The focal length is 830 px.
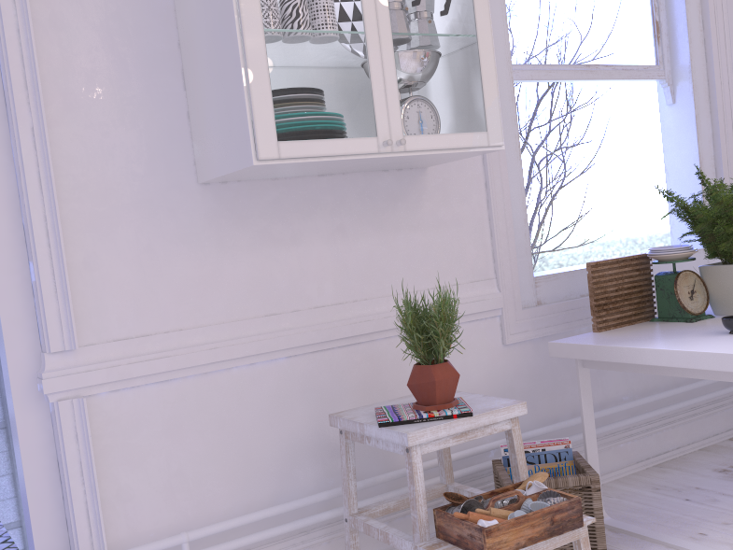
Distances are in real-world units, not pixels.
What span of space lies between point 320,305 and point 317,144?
2.03 feet

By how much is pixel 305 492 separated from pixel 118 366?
0.72 metres

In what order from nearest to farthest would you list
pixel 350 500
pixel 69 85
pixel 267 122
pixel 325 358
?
pixel 267 122
pixel 69 85
pixel 350 500
pixel 325 358

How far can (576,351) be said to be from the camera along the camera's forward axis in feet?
8.54

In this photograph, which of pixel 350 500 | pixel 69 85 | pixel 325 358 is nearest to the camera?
pixel 69 85

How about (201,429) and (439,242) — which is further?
(439,242)

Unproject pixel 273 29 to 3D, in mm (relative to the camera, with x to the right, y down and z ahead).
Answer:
(-233, -611, 2073)

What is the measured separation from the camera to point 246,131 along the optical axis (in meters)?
2.05

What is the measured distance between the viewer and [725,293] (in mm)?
2803

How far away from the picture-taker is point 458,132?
2379 millimetres

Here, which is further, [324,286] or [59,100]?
[324,286]

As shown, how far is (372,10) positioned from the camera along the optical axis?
2233 millimetres

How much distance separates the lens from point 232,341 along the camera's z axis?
7.86 ft

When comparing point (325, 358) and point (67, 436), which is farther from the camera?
point (325, 358)

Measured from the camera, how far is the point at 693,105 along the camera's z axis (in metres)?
3.62

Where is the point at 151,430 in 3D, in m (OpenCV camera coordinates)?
(-0.60, 0.43, 2.28)

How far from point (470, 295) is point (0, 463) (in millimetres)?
3667

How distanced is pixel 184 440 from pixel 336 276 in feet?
2.26

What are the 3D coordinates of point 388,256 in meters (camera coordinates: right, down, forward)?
(0.07, -0.06, 2.72)

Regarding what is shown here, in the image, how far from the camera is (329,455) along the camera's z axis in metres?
2.58

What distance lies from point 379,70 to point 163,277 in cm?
82

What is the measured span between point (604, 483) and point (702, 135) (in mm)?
1583

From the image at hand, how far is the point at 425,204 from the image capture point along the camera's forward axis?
2.80 metres
